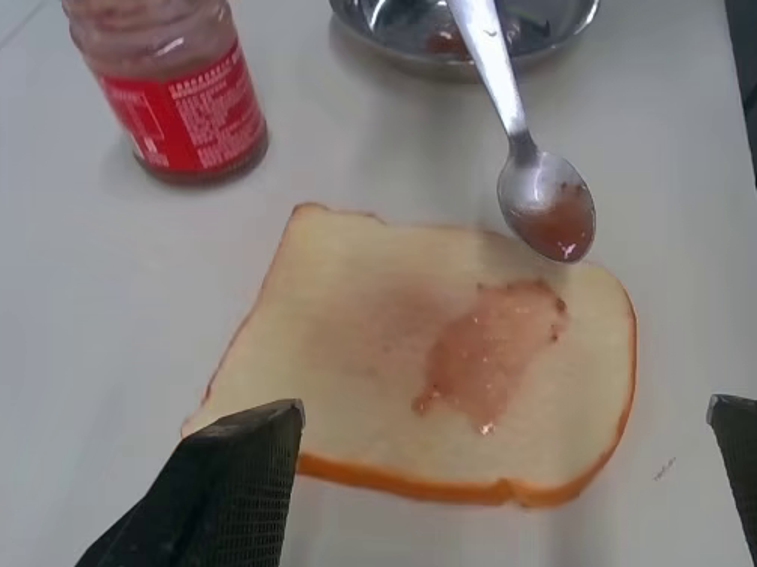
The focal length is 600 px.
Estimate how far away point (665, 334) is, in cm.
21.2
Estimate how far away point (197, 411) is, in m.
0.18
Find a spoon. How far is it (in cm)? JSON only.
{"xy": [547, 206], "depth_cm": 18.8}
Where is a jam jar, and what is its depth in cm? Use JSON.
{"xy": [166, 60], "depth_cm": 20.9}
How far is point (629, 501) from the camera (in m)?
0.18
